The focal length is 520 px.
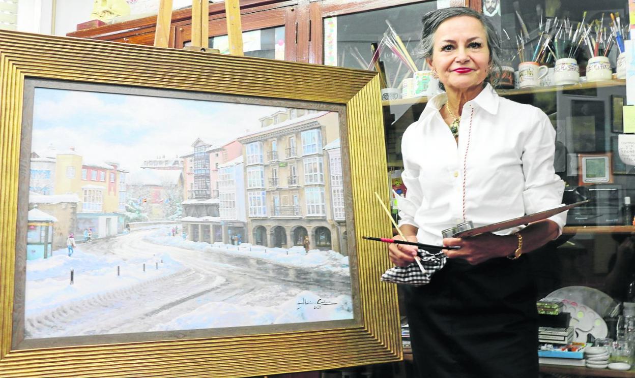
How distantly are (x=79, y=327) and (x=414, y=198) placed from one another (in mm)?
856

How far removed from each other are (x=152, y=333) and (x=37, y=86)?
599 millimetres

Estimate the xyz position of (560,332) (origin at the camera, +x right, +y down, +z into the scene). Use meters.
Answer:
(0.72, 0.42, 1.54)

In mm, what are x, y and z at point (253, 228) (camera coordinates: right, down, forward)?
(-162, 100, 1311)

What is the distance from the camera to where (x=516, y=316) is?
115 cm

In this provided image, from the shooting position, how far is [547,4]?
5.36ft

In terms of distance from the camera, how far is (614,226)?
151 centimetres

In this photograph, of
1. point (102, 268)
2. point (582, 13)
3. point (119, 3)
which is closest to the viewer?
point (102, 268)

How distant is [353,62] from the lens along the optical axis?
184cm

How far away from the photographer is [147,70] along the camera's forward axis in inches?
47.6

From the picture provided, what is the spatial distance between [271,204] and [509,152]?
23.0 inches

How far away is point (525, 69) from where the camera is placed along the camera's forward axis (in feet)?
5.34

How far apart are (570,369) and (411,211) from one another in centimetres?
67

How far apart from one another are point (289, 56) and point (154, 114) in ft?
2.51

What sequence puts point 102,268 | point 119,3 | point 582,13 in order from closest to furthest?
1. point 102,268
2. point 582,13
3. point 119,3

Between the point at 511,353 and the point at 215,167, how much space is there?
80cm

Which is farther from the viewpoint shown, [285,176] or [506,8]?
[506,8]

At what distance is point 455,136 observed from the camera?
127 centimetres

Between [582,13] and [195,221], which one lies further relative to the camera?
[582,13]

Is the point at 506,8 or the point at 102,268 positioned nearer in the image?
the point at 102,268

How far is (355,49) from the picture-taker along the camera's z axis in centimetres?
183

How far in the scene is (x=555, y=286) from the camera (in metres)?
1.62

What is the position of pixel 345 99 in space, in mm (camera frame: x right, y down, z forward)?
(75, -238, 1384)
